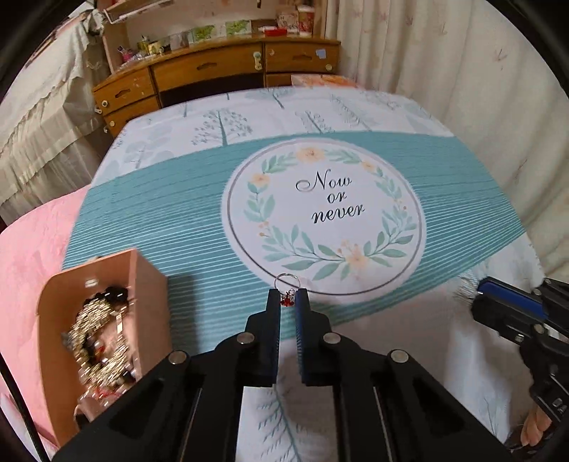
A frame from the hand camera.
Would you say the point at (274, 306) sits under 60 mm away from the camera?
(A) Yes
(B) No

B

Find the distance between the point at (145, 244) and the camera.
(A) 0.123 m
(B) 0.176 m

B

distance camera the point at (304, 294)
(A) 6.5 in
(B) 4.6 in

B

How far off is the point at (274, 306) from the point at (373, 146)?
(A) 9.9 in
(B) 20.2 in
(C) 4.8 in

A

